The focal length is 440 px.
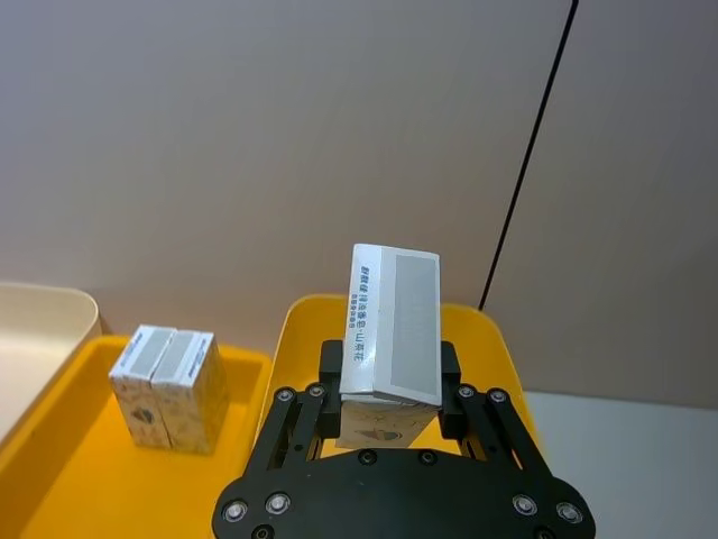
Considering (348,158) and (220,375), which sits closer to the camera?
(348,158)

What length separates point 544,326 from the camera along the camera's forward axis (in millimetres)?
458

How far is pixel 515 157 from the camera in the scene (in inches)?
14.03

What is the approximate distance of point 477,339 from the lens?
0.445 meters

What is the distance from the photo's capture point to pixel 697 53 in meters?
0.304

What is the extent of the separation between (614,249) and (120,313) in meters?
0.506

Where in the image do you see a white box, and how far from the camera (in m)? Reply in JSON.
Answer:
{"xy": [390, 325], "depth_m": 0.155}

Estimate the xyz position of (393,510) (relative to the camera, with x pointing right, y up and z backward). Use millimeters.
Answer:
(8, -60, -108)

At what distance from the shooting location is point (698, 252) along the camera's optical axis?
395 mm

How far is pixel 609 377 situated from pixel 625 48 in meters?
0.351

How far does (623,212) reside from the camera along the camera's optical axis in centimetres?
37.8

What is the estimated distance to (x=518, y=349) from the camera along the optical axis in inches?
18.89

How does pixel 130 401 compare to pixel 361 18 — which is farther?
pixel 130 401

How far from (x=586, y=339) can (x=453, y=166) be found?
24.9cm

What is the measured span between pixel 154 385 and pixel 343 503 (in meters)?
0.292

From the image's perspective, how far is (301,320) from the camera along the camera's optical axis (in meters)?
0.435

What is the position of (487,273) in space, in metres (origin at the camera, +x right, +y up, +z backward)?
(0.122, -0.004, -0.426)

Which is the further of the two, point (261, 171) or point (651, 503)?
point (651, 503)
